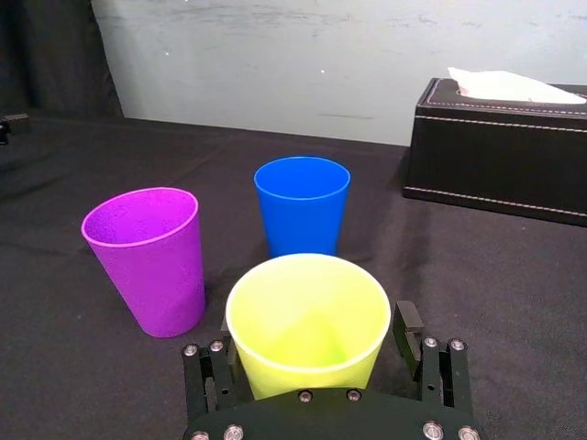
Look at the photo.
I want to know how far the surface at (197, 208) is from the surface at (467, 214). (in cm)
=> ~26 centimetres
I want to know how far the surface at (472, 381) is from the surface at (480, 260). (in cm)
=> ~12 centimetres
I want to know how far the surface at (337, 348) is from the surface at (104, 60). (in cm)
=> ~89 centimetres
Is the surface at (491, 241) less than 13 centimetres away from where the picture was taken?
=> no
